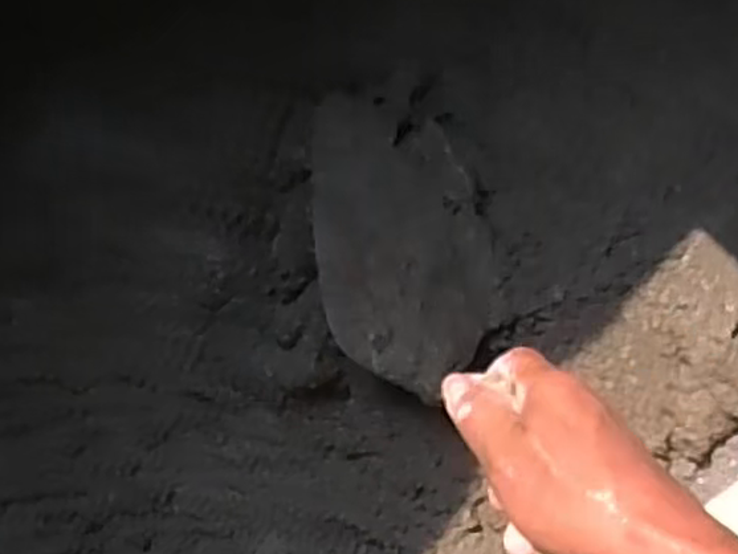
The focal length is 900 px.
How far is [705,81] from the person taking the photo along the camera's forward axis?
0.53 meters

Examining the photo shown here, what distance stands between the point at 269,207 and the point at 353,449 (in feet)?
0.45

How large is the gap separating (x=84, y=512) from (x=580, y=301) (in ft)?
0.96

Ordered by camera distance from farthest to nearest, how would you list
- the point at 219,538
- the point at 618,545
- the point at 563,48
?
1. the point at 563,48
2. the point at 219,538
3. the point at 618,545

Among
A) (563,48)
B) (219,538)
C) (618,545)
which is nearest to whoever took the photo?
(618,545)

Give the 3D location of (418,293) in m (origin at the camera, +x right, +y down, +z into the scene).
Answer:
(0.026, 0.009, 0.466)

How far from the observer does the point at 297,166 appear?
50.3 centimetres

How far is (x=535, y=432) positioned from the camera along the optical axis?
0.35m

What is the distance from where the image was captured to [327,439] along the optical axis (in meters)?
0.48

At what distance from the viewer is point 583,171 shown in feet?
1.70

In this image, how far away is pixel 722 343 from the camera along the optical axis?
494mm

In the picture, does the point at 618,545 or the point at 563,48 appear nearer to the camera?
the point at 618,545

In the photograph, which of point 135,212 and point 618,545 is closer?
point 618,545

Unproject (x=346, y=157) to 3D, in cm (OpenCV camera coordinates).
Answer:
(-1.1, -6.1, 48.6)

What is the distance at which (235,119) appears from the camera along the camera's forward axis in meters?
0.50

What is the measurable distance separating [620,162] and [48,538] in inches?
14.70

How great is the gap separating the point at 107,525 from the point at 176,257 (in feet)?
0.47

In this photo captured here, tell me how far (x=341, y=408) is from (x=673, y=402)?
19.3 centimetres

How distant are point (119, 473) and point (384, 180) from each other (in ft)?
0.68

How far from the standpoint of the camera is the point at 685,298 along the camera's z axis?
0.50 m

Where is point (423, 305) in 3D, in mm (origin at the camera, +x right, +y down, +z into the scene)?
(28, 15, 464)

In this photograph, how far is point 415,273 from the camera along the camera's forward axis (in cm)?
47.2
